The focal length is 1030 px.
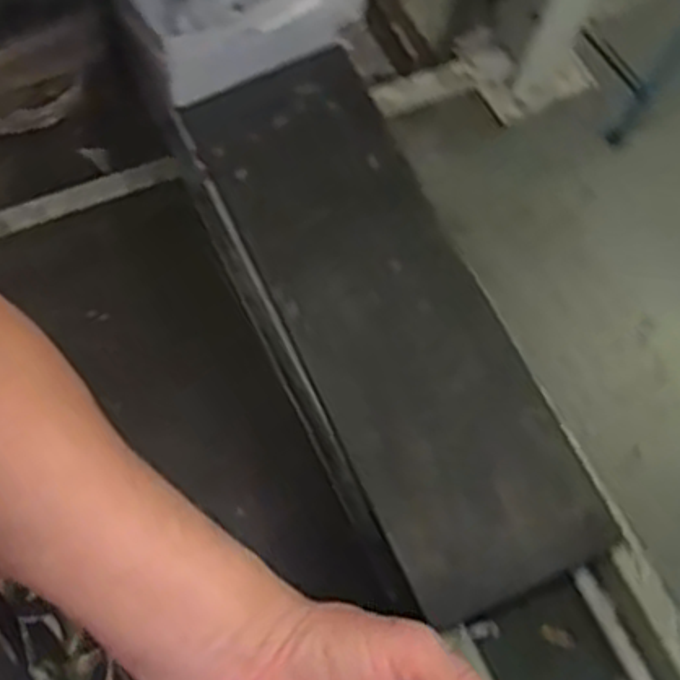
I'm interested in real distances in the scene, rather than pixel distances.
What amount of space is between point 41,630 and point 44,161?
121.4 centimetres

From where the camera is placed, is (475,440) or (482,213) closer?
(475,440)

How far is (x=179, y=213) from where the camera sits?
160.2 cm

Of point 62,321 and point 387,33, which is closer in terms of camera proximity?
point 62,321

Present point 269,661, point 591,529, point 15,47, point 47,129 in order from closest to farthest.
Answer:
point 269,661 → point 591,529 → point 15,47 → point 47,129

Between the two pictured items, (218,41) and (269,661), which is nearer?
(269,661)

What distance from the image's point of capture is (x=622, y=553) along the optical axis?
1.23m

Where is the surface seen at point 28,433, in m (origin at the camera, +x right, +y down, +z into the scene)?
(-0.127, 0.038, 0.414)

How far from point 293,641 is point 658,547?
1325 mm

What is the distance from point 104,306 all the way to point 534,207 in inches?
30.74

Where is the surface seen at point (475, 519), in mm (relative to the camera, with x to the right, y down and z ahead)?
(156, 207, 1236)

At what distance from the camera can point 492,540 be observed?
1.23m

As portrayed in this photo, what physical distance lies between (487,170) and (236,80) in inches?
25.00

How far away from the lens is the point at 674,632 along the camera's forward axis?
1.21 meters

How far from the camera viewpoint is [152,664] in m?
0.43

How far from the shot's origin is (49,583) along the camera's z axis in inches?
16.42

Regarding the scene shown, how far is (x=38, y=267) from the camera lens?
1.56 m

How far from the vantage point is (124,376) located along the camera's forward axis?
62.15 inches

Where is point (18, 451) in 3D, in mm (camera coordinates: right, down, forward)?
(-130, 45, 412)

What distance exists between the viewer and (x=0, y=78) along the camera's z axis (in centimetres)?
149.9

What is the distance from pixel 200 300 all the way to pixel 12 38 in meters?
0.48

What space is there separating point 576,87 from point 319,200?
0.70m

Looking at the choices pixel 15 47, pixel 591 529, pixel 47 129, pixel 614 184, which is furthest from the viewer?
pixel 614 184
